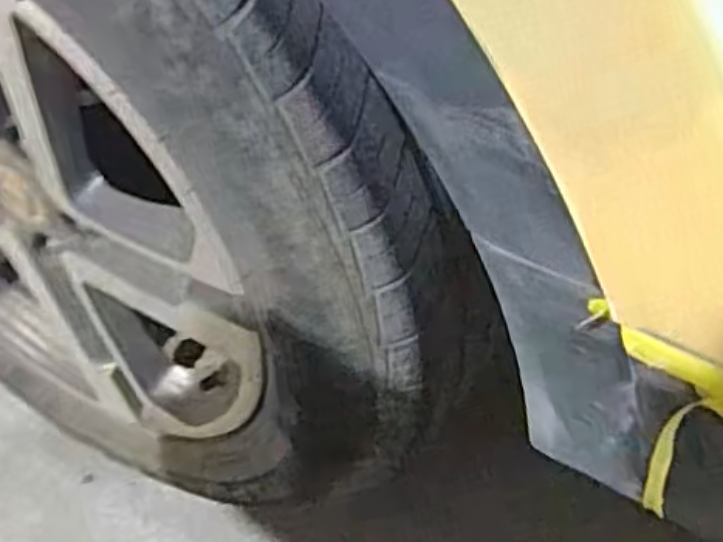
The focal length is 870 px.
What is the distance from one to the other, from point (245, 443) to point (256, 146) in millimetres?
303

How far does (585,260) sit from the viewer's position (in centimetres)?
33.3

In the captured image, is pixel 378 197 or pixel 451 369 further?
pixel 451 369

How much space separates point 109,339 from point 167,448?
10.6 cm

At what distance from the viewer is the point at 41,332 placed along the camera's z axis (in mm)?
787

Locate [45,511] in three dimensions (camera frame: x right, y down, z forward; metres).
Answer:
(-0.281, 0.216, 0.845)

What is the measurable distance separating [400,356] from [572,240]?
0.190m

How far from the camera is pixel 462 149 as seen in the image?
32.6 centimetres

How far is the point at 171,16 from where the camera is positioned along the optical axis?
39.6cm

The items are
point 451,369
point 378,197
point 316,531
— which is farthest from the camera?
point 316,531

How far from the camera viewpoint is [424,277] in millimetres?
463

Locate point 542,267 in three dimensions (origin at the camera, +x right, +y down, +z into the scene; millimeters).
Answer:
(75, -2, 349)

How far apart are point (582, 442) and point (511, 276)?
12.4 cm

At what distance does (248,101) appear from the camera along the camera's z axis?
40.9cm

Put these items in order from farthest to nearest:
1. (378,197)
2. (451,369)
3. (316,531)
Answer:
(316,531) → (451,369) → (378,197)

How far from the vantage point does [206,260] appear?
52.3 centimetres

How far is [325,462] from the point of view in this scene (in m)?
0.589

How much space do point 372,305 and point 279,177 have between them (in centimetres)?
9.1

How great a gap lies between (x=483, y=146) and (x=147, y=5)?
6.93 inches

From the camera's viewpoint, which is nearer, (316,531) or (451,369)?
(451,369)

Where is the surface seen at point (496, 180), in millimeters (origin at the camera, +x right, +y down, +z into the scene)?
(53, -35, 329)

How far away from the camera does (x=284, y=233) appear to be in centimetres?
44.8
